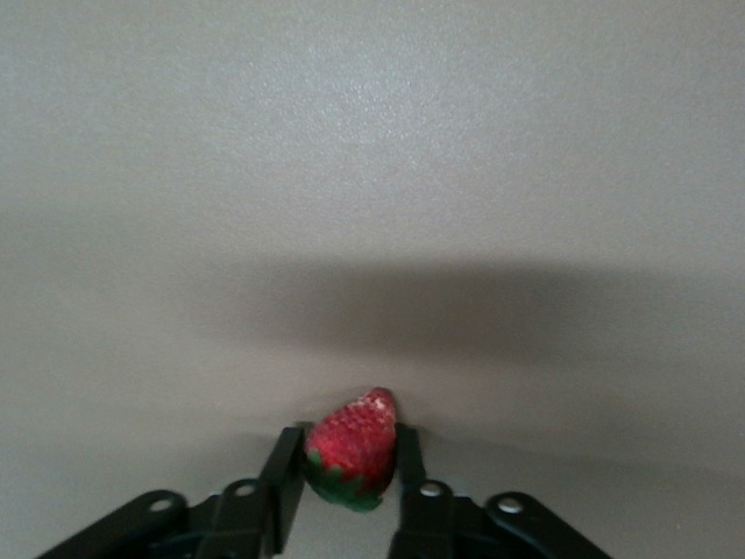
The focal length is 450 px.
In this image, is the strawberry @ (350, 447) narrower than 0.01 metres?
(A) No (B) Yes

(A)

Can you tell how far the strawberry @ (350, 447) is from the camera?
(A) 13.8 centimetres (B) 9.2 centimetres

(A)

